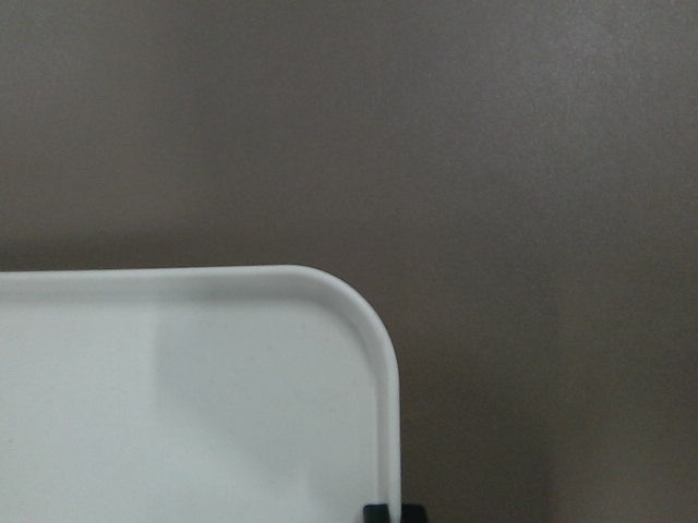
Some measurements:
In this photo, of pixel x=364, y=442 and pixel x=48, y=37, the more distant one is pixel x=48, y=37.
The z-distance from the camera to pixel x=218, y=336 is 18.0 centimetres.
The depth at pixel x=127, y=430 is 17.8 centimetres.
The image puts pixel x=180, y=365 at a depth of 18.0 centimetres.
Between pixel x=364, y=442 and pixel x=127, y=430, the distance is 8.4 centimetres.
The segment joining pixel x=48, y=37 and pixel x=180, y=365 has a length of 16.5 centimetres.
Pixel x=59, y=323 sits 18.7 centimetres from the camera.
